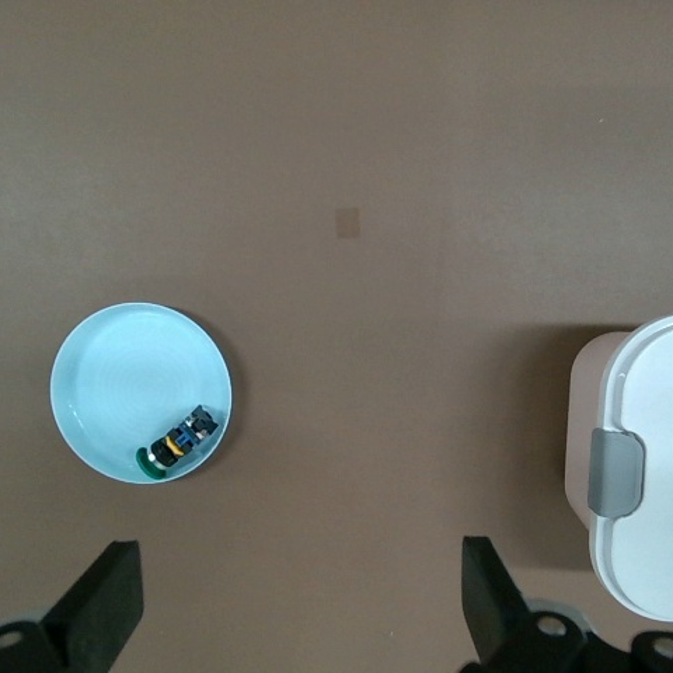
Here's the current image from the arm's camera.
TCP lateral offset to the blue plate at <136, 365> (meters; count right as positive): -0.200
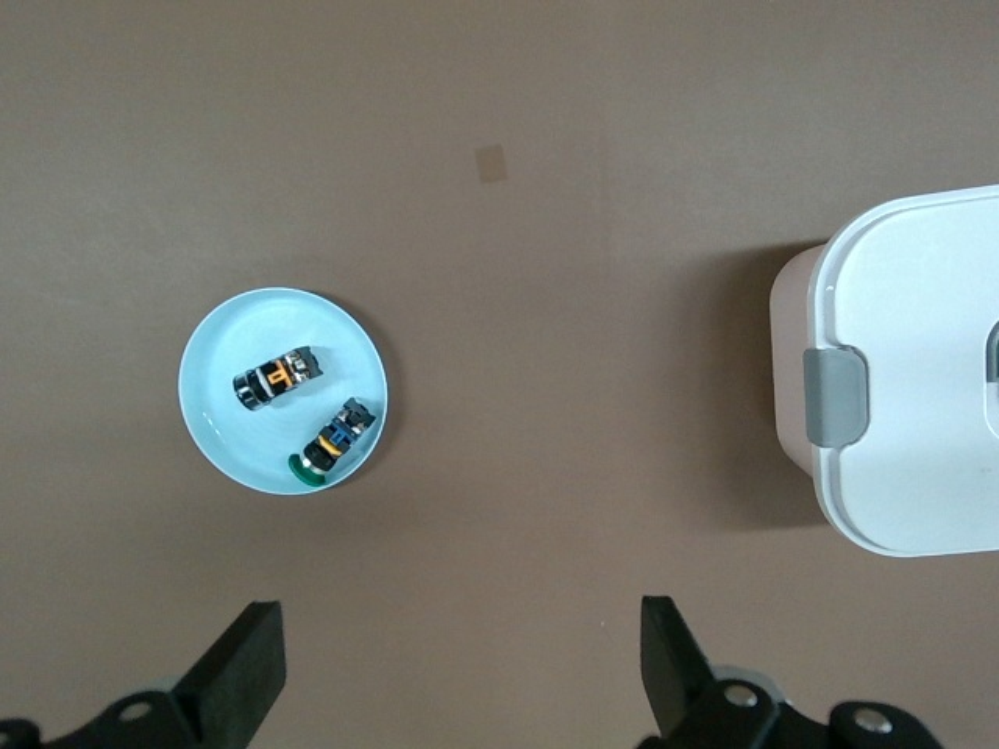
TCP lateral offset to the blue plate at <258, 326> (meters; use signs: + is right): -0.211
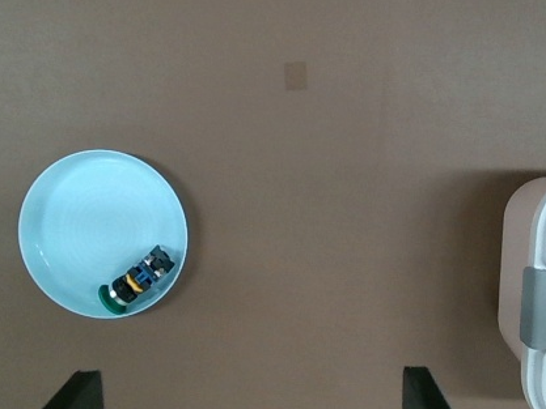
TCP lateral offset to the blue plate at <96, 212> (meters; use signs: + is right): -0.204
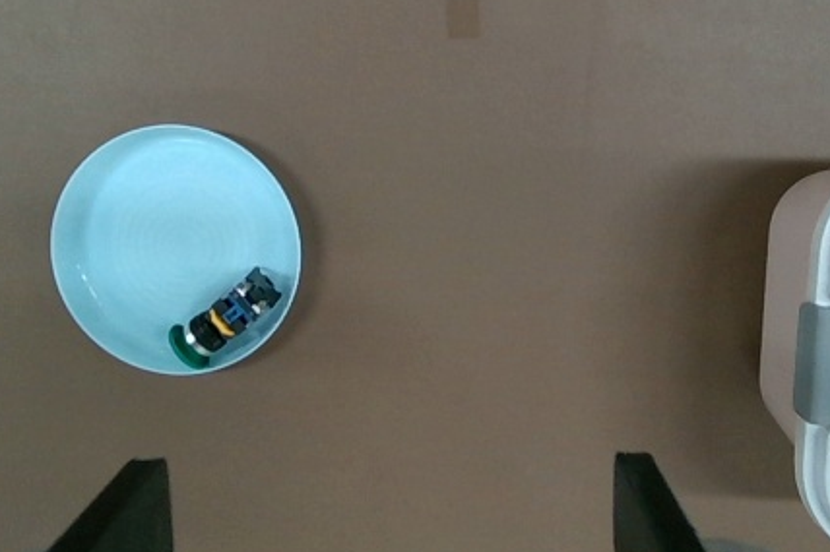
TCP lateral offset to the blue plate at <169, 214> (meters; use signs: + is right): -0.196
